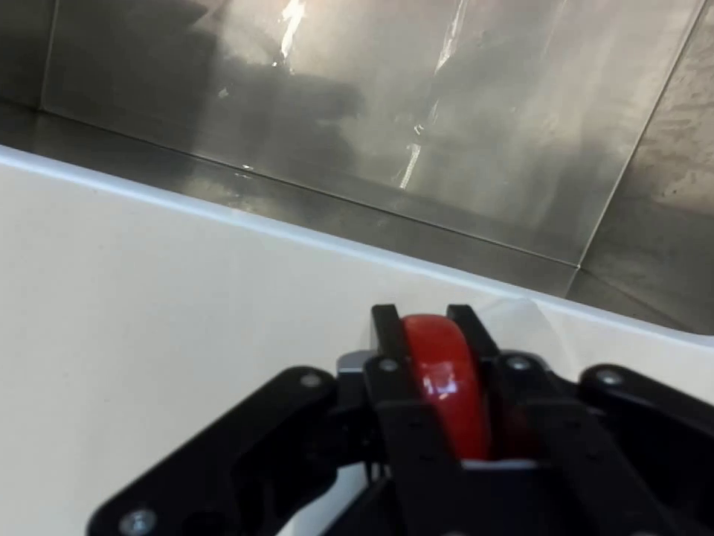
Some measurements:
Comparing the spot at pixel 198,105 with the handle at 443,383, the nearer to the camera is the handle at 443,383.
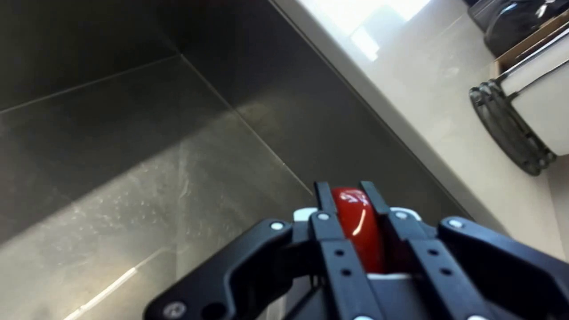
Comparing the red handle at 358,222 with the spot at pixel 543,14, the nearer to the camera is the red handle at 358,222.
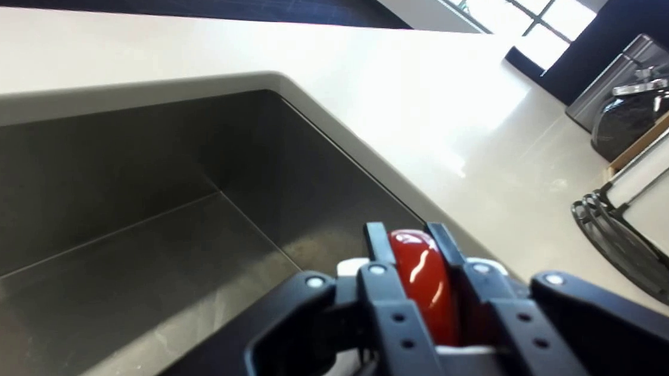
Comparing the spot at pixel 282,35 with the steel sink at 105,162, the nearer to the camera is the steel sink at 105,162.
